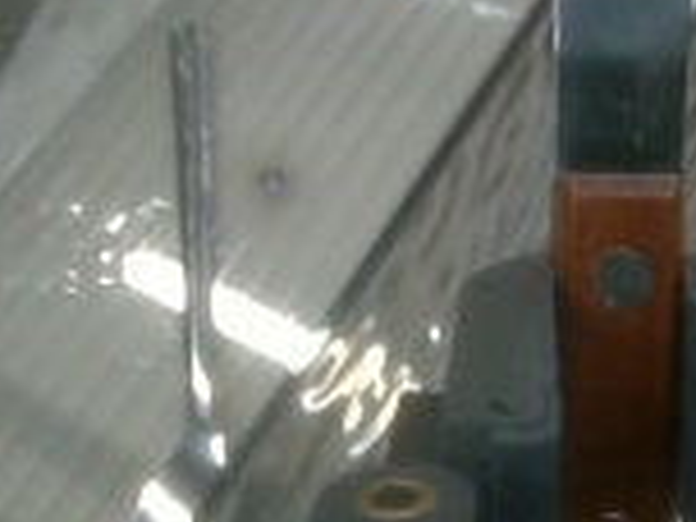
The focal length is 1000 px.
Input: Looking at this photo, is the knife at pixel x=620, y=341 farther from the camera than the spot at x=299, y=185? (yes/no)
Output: No.
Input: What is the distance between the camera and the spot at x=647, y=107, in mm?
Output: 87 millimeters.
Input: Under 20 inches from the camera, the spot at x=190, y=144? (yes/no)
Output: Yes.
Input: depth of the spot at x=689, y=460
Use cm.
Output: 8.5 centimeters.
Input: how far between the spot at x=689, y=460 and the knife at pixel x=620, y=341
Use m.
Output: 0.012 meters.
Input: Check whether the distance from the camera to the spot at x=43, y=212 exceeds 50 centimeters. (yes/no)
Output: No.
